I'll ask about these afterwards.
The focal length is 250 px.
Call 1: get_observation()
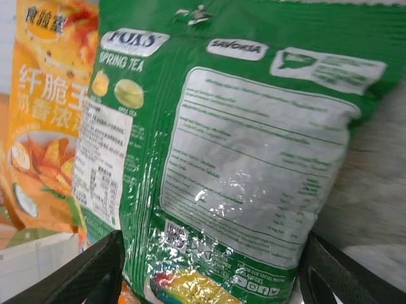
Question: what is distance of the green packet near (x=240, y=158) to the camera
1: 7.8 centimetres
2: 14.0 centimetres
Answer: 1

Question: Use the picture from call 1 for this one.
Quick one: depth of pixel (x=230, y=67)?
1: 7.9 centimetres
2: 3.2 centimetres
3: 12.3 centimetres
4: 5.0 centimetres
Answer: 1

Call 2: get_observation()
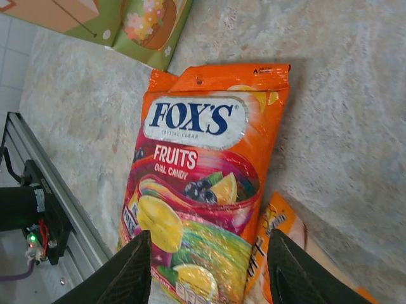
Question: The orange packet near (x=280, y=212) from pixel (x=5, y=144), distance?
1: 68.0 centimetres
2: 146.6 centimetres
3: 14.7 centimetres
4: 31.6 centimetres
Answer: 1

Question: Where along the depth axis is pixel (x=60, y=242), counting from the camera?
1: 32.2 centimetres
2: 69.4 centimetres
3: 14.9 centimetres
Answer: 1

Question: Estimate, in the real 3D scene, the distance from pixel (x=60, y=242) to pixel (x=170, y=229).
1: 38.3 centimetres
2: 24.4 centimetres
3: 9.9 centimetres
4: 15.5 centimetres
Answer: 2

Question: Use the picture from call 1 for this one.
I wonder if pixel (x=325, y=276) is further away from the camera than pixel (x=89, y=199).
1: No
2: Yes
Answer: 1

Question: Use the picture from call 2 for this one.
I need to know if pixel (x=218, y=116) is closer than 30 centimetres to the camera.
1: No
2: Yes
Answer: 2

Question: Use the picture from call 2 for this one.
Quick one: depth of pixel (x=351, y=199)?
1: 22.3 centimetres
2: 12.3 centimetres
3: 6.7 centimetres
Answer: 2

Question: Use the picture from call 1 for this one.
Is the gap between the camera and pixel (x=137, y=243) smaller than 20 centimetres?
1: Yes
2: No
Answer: 1

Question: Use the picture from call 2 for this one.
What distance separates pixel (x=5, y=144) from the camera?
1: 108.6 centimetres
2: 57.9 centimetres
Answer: 2

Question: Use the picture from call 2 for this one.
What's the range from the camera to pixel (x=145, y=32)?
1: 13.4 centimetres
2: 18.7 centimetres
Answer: 2

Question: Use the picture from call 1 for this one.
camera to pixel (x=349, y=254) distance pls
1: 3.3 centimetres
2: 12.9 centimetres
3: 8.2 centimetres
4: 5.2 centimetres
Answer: 3

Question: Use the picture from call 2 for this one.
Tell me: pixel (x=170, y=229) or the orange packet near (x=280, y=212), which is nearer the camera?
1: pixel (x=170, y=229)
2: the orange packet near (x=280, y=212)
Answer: 2

